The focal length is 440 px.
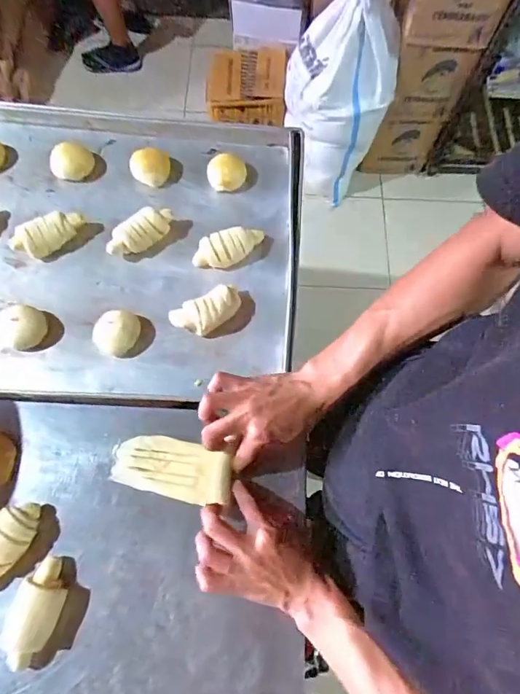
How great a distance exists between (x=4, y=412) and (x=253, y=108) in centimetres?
135.2

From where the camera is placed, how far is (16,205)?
2.098ft

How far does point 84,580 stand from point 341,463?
30.6 cm

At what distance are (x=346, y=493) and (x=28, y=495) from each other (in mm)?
358

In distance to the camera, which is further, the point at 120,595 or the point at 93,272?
the point at 93,272

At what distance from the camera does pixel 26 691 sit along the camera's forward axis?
0.439 m

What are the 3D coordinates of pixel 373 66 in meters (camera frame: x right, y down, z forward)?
(0.337, -0.833, 1.299)

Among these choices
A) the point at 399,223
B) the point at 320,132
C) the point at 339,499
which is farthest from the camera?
the point at 399,223

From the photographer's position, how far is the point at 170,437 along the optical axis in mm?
518

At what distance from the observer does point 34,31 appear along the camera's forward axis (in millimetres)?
1804

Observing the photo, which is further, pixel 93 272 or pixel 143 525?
pixel 93 272

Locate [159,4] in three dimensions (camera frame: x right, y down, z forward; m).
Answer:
(-0.436, -1.491, 1.899)

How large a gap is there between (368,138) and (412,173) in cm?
38.6

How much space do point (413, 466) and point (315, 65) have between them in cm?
143.1

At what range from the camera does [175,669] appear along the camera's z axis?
44.9cm

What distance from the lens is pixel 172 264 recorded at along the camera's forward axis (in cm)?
61.1

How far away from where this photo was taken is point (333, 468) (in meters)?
0.467

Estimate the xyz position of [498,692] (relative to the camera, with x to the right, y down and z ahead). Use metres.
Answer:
(0.137, 0.198, 0.250)

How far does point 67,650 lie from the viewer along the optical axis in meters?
0.454

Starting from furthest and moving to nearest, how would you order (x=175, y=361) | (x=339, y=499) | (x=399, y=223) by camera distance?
(x=399, y=223) > (x=175, y=361) > (x=339, y=499)

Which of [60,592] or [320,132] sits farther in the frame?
[320,132]

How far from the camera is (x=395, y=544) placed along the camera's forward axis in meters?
0.353

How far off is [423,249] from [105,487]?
1.653 m
